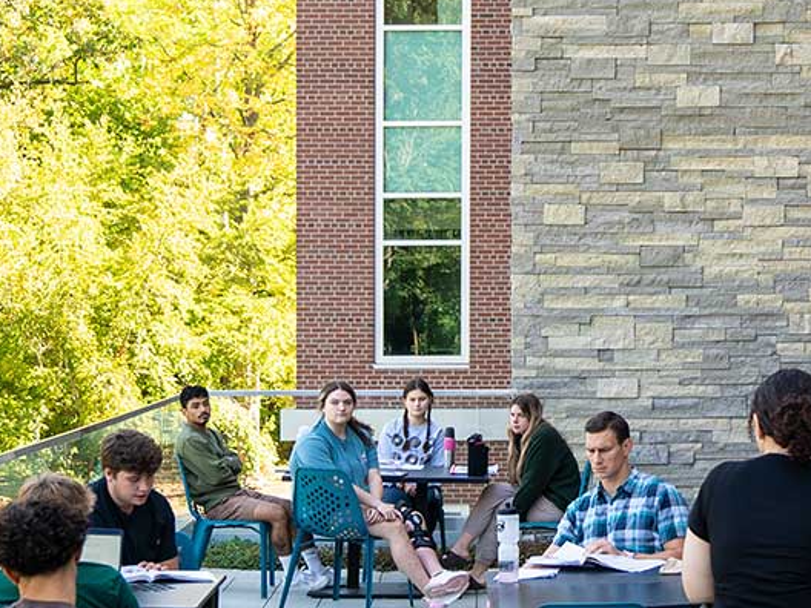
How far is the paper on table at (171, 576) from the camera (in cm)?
762.5
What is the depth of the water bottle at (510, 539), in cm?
819.5
